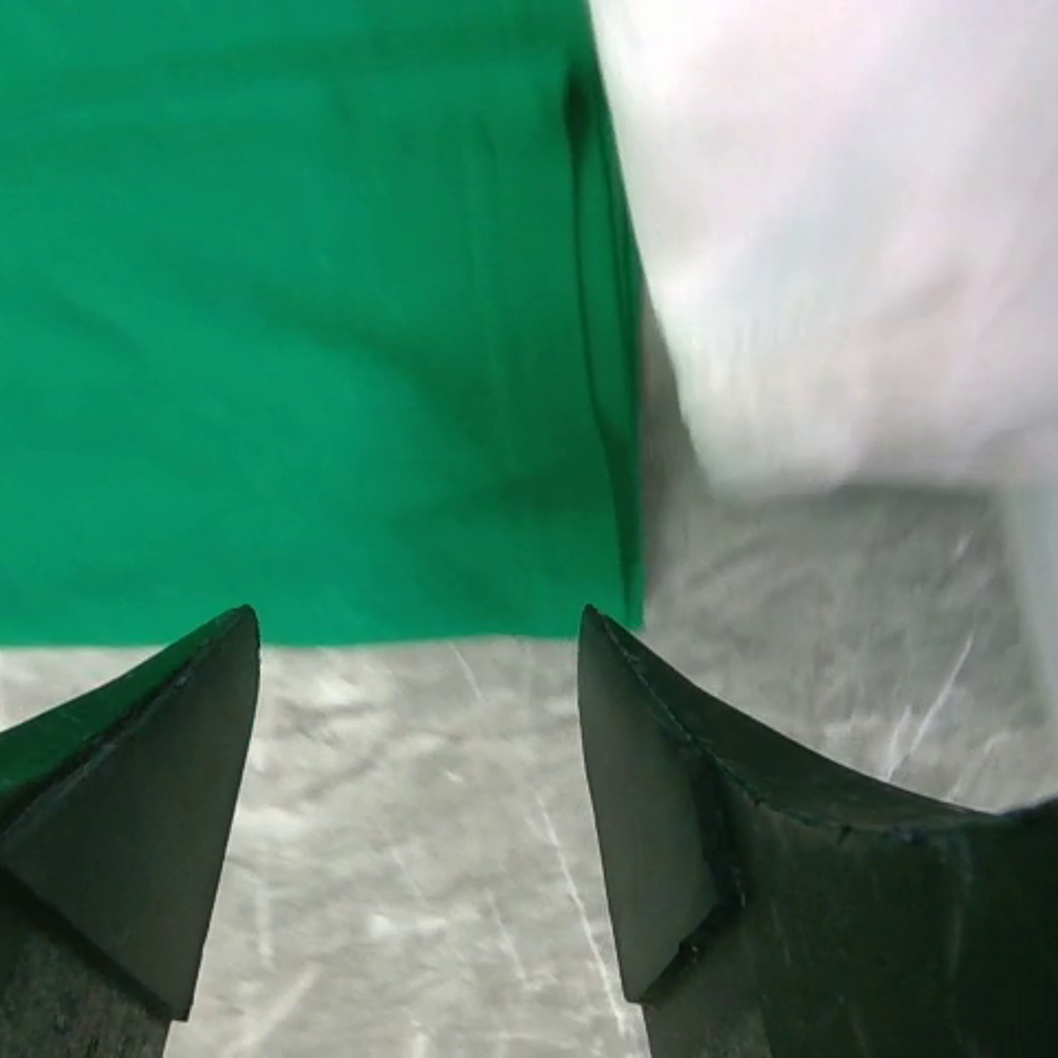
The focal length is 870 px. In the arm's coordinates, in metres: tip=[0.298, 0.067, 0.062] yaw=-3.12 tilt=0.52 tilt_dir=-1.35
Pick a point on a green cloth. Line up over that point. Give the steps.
Green cloth: at (146, 314)
Where the gripper would land: (450, 527)
Gap right in the image ≈ -0.065 m
Gap up in the image ≈ 0.047 m
Image right, in the arm's axes = (cos(yaw), sin(yaw)) = (cos(-3.12), sin(-3.12)) = (-1.000, -0.022)
Image up, in the arm's axes = (-sin(yaw), cos(yaw)) = (0.022, -1.000)
Move = gap right * image right + gap up * image up = -0.065 * (-1.000, -0.022) + 0.047 * (0.022, -1.000) = (0.066, -0.046) m
Target = tip + move = (0.298, 0.067) + (0.066, -0.046) = (0.364, 0.021) m
Distance to move = sqrt(0.066^2 + (-0.046)^2) = 0.080 m
Lined up already (within 0.02 m)? 0.080 >= 0.02, so no
